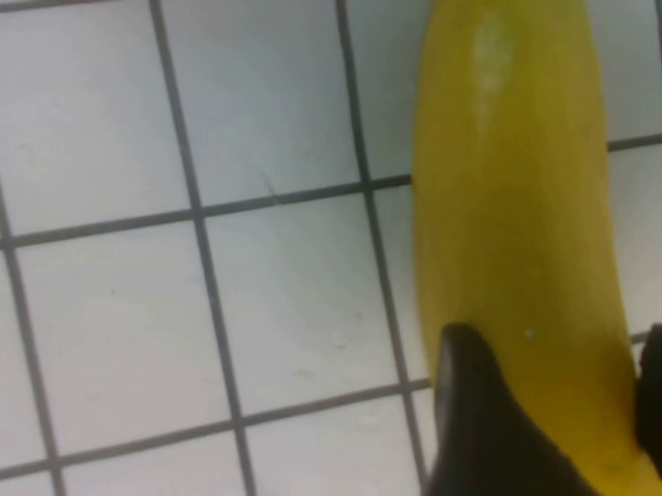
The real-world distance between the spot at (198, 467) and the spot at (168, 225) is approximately five centimetres.
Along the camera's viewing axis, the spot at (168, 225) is fourteen centimetres out.
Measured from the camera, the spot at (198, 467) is fourteen centimetres away.
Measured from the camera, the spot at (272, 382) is fourteen centimetres away.
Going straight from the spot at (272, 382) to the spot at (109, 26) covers nine centimetres.
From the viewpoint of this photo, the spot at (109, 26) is fourteen centimetres away.
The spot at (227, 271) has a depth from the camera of fourteen centimetres.
